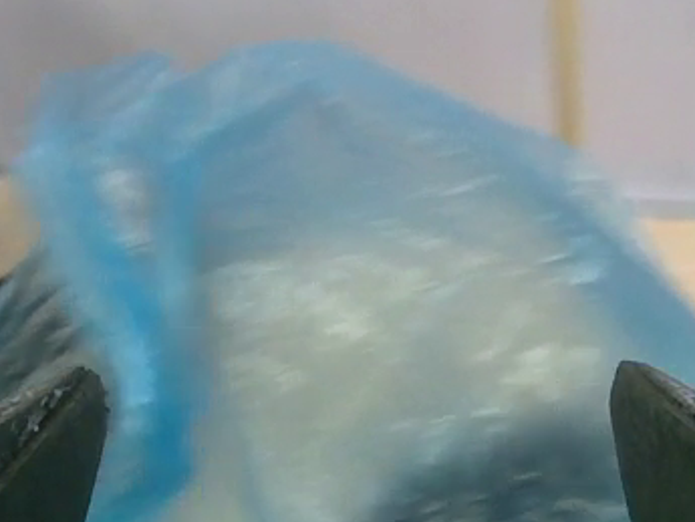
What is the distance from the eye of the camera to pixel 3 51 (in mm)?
908

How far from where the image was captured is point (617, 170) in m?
0.791

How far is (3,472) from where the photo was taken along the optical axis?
4.32 inches

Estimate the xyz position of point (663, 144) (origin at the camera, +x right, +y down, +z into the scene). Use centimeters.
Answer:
(27.9, -10.3, 75.6)

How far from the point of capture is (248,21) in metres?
0.786

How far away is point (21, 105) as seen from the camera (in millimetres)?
963

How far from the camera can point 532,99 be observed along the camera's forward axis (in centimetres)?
76.2

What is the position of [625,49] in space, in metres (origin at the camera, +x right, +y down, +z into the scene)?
(0.225, -0.171, 0.696)

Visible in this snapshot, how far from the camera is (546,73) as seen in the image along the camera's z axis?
2.415 feet

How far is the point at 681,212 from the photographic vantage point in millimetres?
771

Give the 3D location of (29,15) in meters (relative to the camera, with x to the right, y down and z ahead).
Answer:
(-0.310, -0.240, 0.858)

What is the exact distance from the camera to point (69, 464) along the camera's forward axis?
0.133 meters
